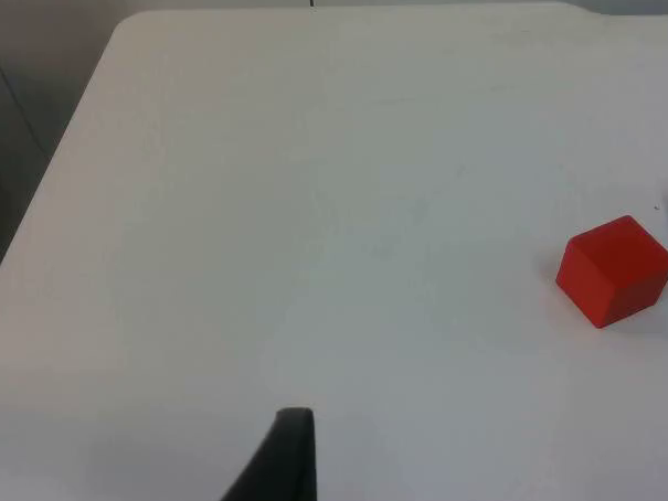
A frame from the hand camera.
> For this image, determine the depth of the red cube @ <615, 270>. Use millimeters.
438 millimeters.
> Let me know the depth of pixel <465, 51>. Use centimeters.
69.8 centimeters.
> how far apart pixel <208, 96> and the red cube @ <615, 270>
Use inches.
16.4 inches.
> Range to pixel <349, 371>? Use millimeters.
455 millimeters.
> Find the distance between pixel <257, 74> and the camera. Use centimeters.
69.0 centimeters.
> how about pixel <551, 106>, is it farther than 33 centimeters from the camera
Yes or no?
Yes.
